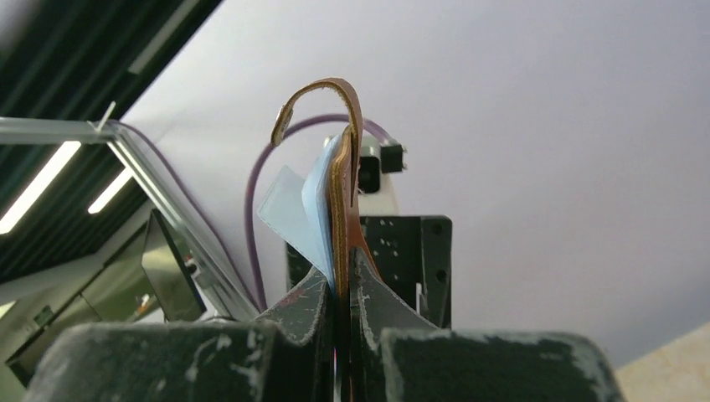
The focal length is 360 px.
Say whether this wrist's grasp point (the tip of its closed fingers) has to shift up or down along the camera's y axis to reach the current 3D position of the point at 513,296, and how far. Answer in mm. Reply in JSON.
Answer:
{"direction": "down", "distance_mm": 145}

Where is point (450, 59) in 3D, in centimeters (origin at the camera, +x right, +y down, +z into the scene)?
(15.6, -23.7, 59.3)

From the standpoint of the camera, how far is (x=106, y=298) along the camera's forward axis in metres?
4.011

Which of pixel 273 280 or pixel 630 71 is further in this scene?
pixel 273 280

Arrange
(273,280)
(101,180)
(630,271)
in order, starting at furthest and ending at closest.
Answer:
(101,180), (273,280), (630,271)

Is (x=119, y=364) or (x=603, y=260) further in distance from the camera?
(x=603, y=260)

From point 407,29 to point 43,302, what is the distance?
5.116 metres

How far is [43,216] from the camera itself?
3074 millimetres

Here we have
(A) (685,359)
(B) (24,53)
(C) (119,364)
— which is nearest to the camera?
(C) (119,364)

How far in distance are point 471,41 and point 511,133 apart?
0.533 ft

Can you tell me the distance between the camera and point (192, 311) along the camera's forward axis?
2.107ft

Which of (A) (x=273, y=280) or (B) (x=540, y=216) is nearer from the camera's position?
(B) (x=540, y=216)

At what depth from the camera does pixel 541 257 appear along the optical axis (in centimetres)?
61.4

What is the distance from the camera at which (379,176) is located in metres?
0.269

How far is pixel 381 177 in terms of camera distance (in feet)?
0.928

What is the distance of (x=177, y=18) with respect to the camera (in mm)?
2351

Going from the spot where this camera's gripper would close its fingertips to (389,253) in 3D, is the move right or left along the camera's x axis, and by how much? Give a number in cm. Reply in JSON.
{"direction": "right", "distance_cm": 2.9}

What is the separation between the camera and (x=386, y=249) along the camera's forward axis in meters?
0.263

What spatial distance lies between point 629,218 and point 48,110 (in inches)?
112.98

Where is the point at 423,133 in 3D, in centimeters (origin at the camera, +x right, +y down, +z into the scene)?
(11.7, -12.1, 62.6)

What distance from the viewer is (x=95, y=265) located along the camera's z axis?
4.058 m

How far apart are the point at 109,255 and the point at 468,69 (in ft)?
15.366

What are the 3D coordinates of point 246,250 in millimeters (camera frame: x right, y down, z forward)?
(-227, 99, 757)

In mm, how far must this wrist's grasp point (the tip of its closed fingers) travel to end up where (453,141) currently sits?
512

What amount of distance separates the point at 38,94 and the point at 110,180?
58.28 inches

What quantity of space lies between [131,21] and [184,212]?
198.1cm

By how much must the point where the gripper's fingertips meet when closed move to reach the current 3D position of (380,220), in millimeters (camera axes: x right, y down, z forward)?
(22, -8, 118)
